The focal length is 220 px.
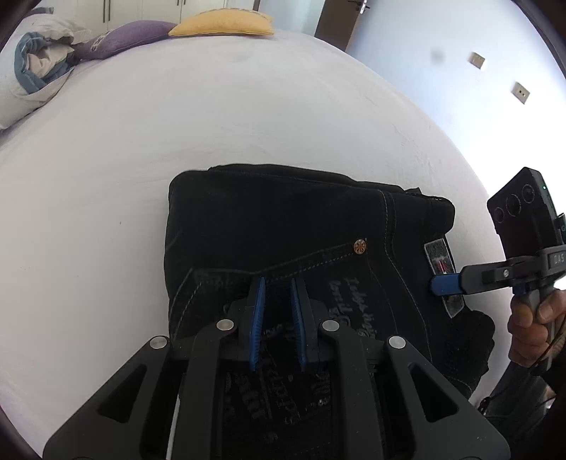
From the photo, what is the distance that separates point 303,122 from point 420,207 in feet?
0.682

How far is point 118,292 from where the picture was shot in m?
0.136

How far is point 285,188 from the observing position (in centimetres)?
17.0

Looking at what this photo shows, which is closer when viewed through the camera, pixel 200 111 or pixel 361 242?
pixel 361 242

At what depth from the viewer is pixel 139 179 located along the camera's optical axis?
198 millimetres

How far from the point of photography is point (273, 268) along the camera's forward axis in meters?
0.145

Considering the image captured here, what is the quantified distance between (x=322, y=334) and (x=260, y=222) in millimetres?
95

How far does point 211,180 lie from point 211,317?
98 mm

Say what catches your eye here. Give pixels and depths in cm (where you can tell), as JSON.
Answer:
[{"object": "yellow pillow", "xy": [221, 23]}, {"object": "white bed sheet", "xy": [212, 117], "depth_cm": 27.8}, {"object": "rolled duvet", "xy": [38, 67]}, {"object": "purple pillow", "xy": [130, 36]}]

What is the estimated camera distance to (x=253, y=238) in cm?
15.0

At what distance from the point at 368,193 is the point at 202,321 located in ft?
0.572

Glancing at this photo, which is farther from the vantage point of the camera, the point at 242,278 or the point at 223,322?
the point at 242,278

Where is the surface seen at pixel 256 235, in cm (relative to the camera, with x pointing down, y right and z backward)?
(0.1, -1.7, -15.2)

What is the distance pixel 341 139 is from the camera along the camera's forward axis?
0.294m

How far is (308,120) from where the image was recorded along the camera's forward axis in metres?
0.308

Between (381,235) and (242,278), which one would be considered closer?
(242,278)

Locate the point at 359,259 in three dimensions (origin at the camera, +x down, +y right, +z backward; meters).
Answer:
(0.022, 0.065, -0.173)

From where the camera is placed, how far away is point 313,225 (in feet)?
0.551
